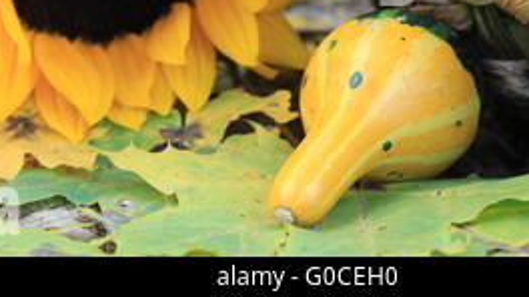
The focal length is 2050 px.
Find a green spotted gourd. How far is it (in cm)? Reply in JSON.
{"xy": [375, 113], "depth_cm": 67.7}
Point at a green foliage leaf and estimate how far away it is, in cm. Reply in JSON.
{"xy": [337, 233], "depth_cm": 65.0}
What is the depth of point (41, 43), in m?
0.75
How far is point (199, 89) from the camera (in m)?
0.76
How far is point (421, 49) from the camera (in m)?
0.69
